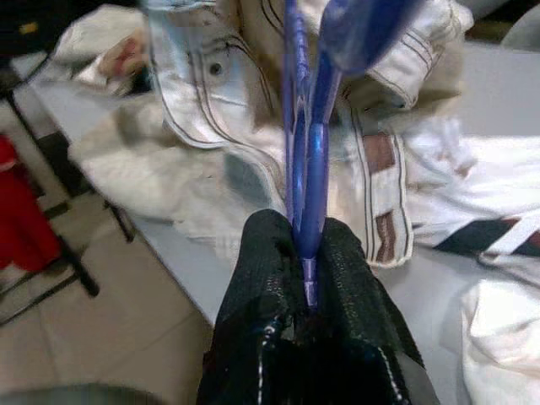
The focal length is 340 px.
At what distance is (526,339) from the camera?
197 mm

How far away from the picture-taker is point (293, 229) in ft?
0.269

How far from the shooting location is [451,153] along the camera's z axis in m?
0.280

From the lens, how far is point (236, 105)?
0.757 ft

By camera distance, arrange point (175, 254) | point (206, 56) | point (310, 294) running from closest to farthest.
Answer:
point (310, 294) < point (206, 56) < point (175, 254)

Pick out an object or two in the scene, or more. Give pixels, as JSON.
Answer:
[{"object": "blue wire", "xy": [308, 152]}]

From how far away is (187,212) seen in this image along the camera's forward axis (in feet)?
0.994

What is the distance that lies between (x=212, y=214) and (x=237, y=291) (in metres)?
0.235

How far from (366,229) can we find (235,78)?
139 millimetres

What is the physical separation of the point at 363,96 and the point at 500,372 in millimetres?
200

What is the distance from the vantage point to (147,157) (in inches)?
13.26

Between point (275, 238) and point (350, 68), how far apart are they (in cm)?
3.8

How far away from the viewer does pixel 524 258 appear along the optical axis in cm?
22.6

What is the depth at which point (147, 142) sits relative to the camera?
35.4 cm

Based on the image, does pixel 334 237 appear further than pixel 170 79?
No

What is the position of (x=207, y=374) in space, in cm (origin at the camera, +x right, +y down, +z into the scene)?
(-1.1, 3.0, 5.8)

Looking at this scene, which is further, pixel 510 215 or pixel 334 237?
pixel 510 215

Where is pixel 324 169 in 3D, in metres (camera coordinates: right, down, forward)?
(0.012, -0.007, 0.077)
